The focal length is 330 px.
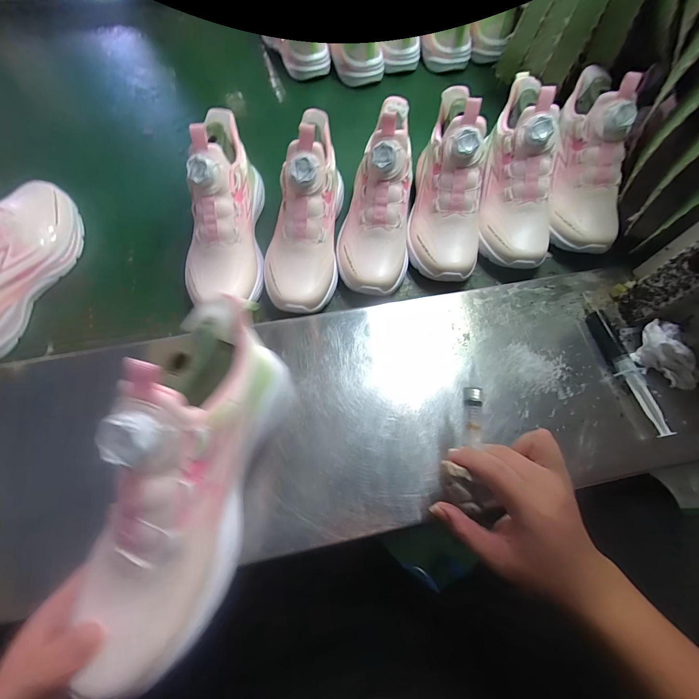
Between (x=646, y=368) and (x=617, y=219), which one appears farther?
(x=617, y=219)

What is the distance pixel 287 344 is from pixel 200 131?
23.9 centimetres

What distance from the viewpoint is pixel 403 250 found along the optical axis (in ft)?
1.378

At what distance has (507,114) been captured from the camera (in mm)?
444

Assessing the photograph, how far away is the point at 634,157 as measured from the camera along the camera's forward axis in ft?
1.316

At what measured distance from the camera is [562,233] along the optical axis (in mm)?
435

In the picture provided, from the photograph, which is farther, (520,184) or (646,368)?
(520,184)

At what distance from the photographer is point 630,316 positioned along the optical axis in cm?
37.7

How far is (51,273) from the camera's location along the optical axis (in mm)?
415

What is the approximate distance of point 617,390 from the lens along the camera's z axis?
35.6 centimetres

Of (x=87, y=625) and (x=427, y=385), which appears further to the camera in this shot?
(x=427, y=385)

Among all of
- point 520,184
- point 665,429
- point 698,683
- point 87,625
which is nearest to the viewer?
point 87,625

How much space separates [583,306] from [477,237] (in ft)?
0.488

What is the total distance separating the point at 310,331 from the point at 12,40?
84.8 centimetres

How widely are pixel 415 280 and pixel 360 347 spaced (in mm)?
139

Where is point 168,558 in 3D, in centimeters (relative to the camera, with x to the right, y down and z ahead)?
(-10.9, 12.7, 20.0)

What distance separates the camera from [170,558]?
0.200 m

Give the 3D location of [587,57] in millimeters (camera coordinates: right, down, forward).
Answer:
(315, -385, 436)

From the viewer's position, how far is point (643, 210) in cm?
38.1

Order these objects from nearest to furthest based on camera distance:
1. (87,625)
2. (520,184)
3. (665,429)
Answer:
1. (87,625)
2. (665,429)
3. (520,184)

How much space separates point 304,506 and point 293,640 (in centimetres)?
13.2

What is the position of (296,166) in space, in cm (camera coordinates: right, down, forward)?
(-5.7, -19.7, 35.5)

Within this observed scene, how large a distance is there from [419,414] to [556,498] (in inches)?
5.28
